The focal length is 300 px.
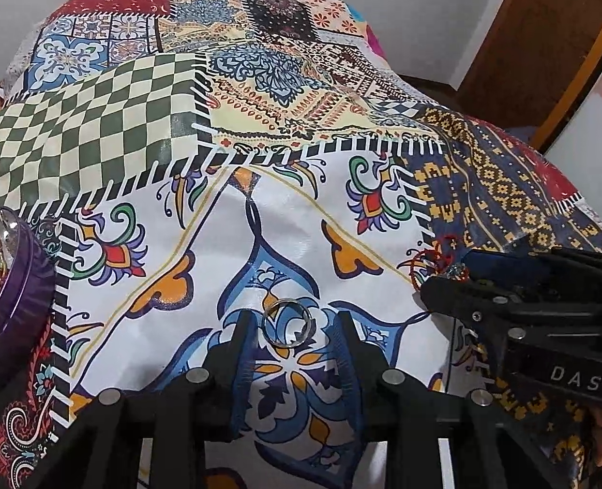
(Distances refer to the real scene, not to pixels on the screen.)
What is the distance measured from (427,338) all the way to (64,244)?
192 millimetres

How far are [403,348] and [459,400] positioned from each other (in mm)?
64

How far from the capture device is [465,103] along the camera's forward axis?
172.5 cm

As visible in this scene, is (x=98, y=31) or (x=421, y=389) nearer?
(x=421, y=389)

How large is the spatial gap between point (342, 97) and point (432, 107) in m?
0.11

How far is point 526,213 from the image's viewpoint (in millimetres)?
175

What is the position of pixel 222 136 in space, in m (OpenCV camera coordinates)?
(-0.040, -0.055, 0.141)

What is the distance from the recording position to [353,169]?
156 mm

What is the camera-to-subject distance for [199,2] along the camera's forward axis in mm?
398

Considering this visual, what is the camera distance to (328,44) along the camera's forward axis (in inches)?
19.39

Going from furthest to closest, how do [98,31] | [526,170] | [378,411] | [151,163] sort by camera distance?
1. [98,31]
2. [526,170]
3. [151,163]
4. [378,411]

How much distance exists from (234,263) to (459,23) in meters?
2.18

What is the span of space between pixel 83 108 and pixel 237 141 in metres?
0.11

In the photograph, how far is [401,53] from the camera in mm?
1524

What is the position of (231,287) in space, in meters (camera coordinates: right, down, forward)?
(-0.030, 0.018, 0.124)

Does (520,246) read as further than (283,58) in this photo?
No

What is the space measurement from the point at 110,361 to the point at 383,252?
5.51 inches

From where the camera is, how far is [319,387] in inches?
4.32

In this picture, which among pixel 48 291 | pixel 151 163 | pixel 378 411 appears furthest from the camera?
pixel 151 163

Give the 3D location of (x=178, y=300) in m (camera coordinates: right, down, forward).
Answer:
(-0.051, 0.023, 0.115)

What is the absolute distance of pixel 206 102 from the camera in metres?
0.15

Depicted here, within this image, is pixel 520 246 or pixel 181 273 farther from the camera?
pixel 520 246

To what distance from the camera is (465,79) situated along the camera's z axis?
165.3 centimetres
